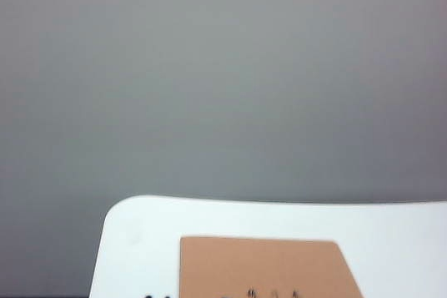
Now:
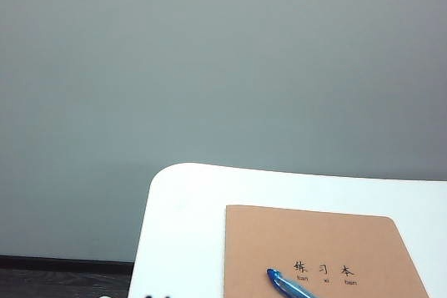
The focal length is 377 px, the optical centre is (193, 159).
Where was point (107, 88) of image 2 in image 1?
[61, 120]
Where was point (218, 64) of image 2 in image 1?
[173, 96]
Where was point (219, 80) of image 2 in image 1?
[174, 111]
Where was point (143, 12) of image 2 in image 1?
[97, 46]
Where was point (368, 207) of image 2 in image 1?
[314, 232]
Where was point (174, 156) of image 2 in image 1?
[132, 186]
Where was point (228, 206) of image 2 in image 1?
[182, 237]
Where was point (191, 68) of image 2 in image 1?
[146, 99]
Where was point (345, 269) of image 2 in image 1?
[295, 294]
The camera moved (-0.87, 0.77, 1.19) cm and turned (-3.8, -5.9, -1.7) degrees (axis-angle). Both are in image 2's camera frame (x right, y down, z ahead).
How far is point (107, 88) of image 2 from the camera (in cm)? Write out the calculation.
Same point in image 1: (61, 120)
Lens distortion: small
Corrected for the turn = (61, 120) rotated by (3.8, 5.9, 1.7) degrees = (104, 93)
Shift in y = 93 - 88 = 5 px, too small to triangulate
Depth ≈ 80.8 cm
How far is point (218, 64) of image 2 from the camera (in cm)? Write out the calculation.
Same point in image 1: (173, 96)
Lens distortion: small
Corrected for the turn = (173, 96) rotated by (3.8, 5.9, 1.7) degrees = (214, 70)
Shift in y = 70 - 64 = 6 px, too small to triangulate
Depth ≈ 76.0 cm
